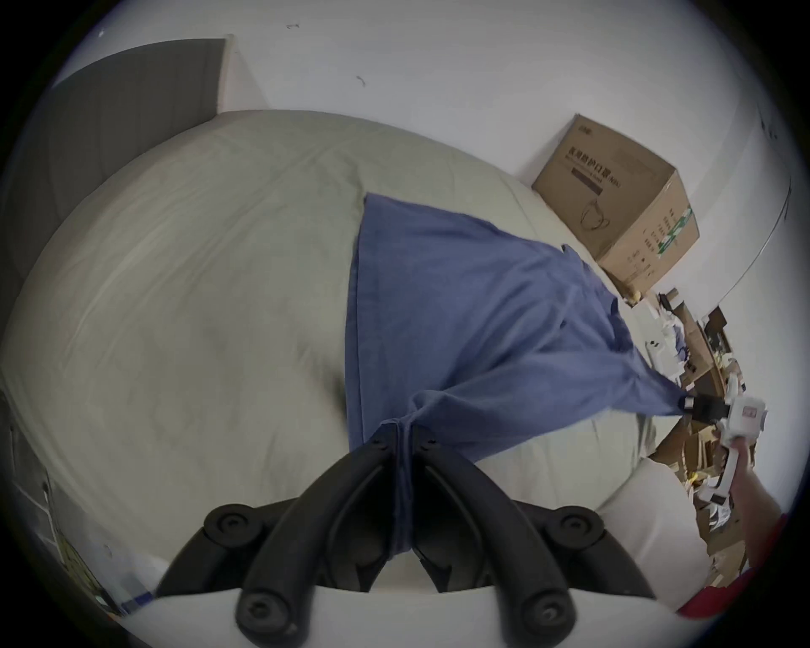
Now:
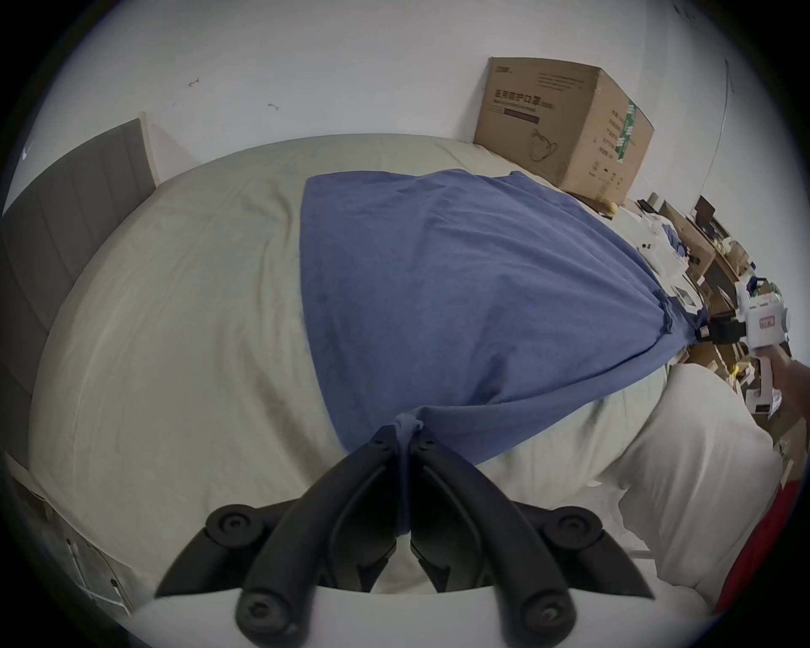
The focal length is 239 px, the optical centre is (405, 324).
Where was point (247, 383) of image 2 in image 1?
[316, 386]
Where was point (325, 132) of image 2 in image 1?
[401, 126]
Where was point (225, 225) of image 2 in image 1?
[297, 190]
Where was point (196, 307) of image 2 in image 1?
[258, 275]
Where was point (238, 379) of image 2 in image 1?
[305, 377]
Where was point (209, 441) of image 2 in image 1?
[260, 436]
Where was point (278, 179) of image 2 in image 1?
[356, 162]
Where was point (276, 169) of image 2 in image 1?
[353, 149]
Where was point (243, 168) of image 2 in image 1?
[318, 132]
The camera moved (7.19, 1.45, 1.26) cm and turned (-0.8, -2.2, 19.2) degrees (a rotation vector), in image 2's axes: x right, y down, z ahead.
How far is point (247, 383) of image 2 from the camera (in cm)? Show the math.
Match in image 1: (316, 386)
Lens distortion: too large to triangulate
Depth by eye ~ 14.1 cm
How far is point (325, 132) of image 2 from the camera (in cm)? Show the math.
Match in image 1: (401, 126)
Lens distortion: too large to triangulate
Depth by eye ~ 74.8 cm
